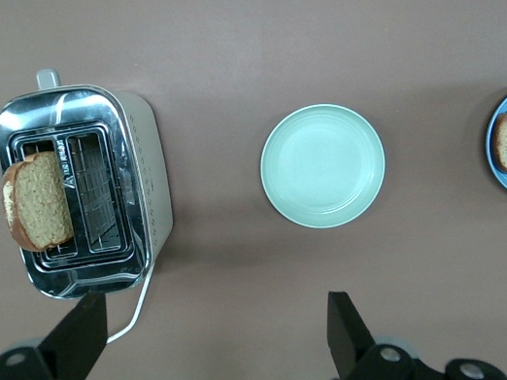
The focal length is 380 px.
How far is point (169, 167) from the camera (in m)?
0.614
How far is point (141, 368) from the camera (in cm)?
65.7
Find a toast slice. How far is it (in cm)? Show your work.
Pixel: (32, 190)
Opposite edges: (26, 158), (45, 250)
Size in pixels = √((45 − 26)² + (250 − 158)²) = 94 px
True size ≈ 10.4 cm
Depth = focal length × true size / size in pixels = 380 × 10.4 / 94 = 42.0 cm
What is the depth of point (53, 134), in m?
0.422
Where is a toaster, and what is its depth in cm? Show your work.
Pixel: (101, 134)
Opposite edges: (65, 86), (111, 292)
Size in pixels = √((111 − 65)² + (292 − 86)²) = 211 px
True size ≈ 24.5 cm
Depth = focal length × true size / size in pixels = 380 × 24.5 / 211 = 44.1 cm
